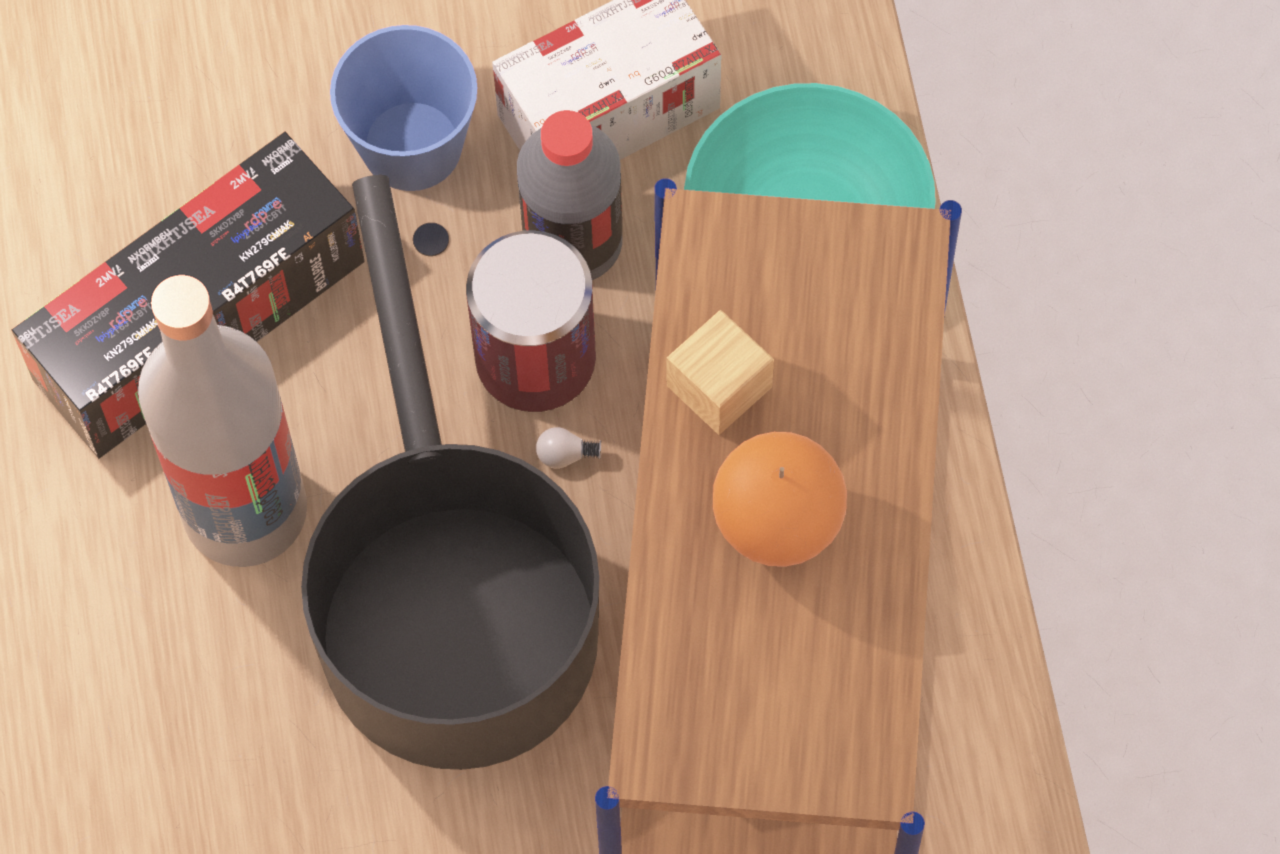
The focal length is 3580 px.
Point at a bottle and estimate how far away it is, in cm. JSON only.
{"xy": [220, 432], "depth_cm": 196.7}
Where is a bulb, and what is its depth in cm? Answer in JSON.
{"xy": [564, 448], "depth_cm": 214.9}
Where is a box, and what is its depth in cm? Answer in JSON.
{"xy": [614, 74], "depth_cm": 218.9}
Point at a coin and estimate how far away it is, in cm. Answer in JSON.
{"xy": [430, 239], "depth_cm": 222.6}
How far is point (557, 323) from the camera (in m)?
2.08
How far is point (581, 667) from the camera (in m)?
2.06
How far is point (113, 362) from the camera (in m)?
2.11
